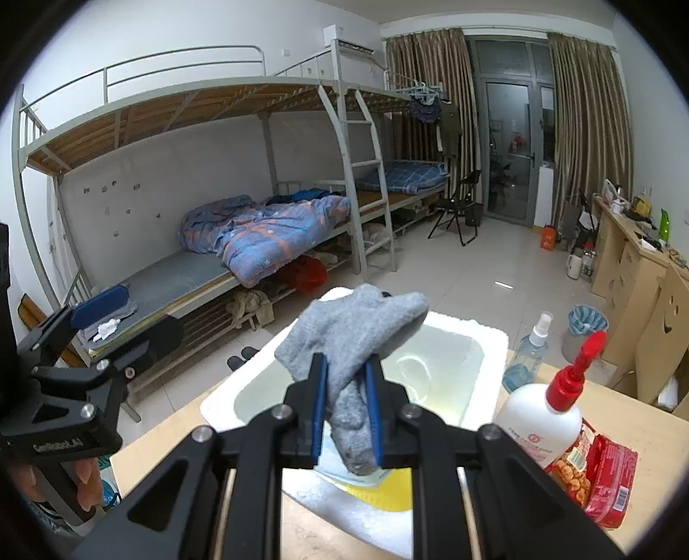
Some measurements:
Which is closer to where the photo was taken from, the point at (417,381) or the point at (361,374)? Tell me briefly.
The closer one is the point at (361,374).

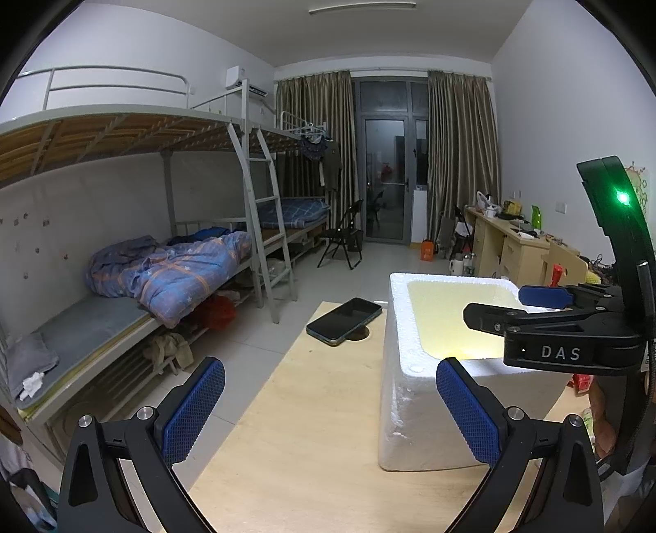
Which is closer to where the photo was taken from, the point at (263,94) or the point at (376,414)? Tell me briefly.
The closer one is the point at (376,414).

